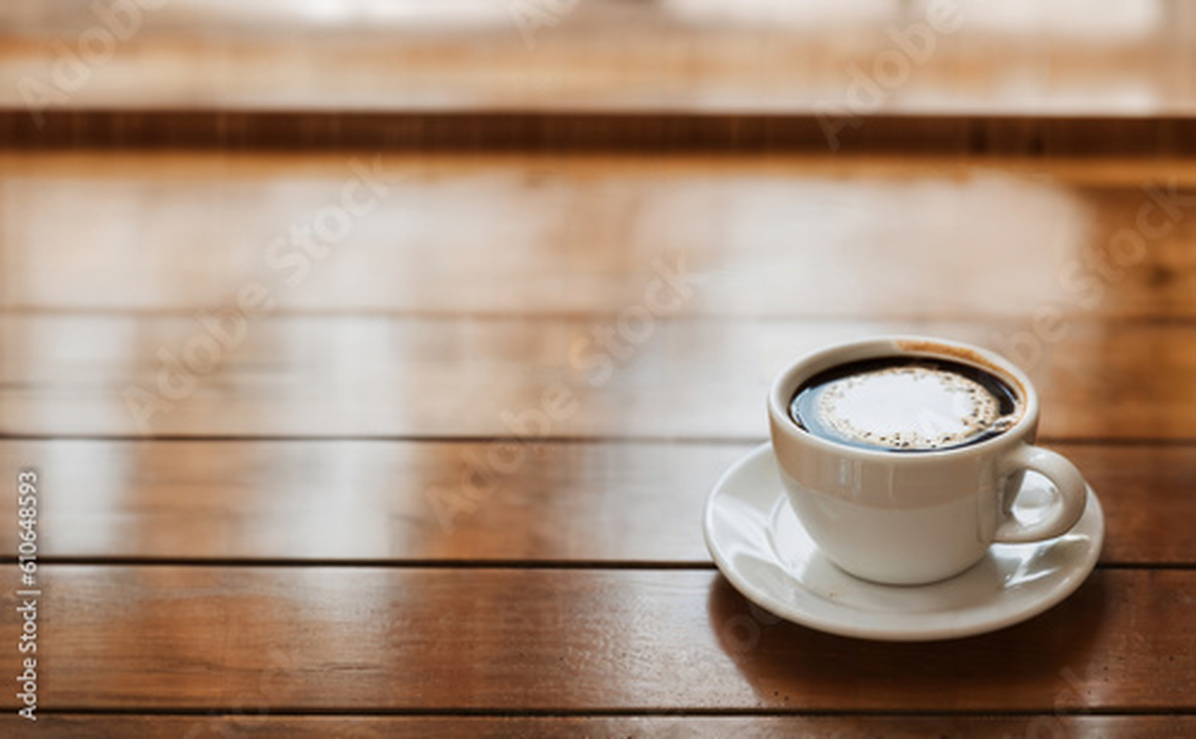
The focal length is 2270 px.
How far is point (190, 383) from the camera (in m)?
0.985
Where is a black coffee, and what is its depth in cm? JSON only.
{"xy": [905, 405], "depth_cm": 82.5}
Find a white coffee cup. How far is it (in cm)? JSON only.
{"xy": [917, 484], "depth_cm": 77.5}
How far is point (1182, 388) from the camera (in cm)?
96.4
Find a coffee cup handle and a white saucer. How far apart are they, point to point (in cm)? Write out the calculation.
Coffee cup handle: at (1060, 503), depth ≈ 78.9 cm
White saucer: at (876, 608), depth ≈ 79.0 cm
Offset across the image ≈ 7.4 cm
Depth offset = 79.0 - 78.9 = 0.1 cm
Distance = √(offset across the image² + depth offset²) = √(7.4² + 0.1²) = 7.4 cm
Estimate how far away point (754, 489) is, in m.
0.864
